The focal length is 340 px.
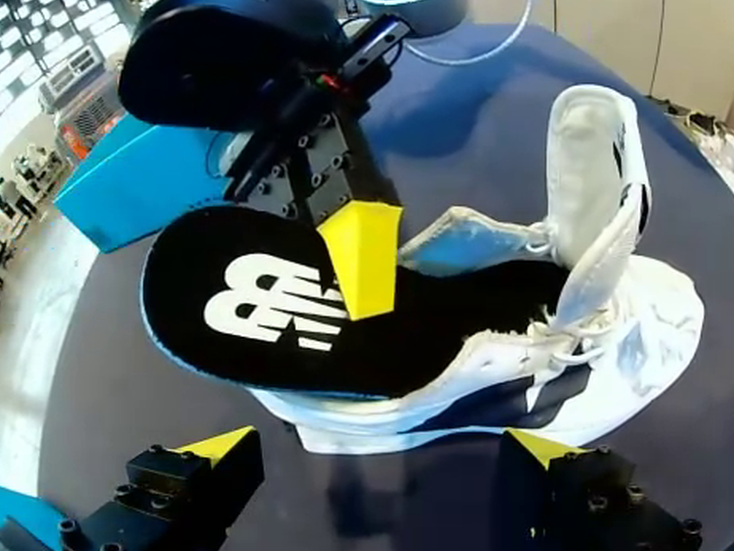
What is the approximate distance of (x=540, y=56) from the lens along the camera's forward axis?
1.630ft

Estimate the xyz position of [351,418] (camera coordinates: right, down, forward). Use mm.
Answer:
(-7, 59, 129)

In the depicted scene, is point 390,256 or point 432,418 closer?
point 390,256

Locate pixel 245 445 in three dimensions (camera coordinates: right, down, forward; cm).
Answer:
(-3.7, 5.0, 8.7)

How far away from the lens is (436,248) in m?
0.144

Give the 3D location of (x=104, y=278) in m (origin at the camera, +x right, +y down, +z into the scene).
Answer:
(-0.409, -0.006, 0.405)

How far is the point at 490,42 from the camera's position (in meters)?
0.580

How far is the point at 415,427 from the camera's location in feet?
0.460

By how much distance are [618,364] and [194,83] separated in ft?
0.752

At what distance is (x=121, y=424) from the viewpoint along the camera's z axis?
247 mm

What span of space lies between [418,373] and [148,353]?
30.2 centimetres

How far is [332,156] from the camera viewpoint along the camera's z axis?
0.118 meters

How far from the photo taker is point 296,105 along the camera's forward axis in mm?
125

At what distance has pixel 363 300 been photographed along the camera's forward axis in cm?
11.0

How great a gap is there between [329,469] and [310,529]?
45 mm

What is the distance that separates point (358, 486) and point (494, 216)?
0.792 feet

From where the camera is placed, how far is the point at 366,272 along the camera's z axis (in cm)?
11.0

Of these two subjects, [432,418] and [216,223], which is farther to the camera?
[432,418]

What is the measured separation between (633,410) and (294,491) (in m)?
0.216

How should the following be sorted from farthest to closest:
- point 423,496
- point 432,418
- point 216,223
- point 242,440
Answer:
point 423,496, point 432,418, point 216,223, point 242,440

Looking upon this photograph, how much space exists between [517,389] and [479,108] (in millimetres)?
395

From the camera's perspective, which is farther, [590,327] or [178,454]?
[590,327]

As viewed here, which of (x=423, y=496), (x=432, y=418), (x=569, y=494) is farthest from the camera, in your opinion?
(x=423, y=496)
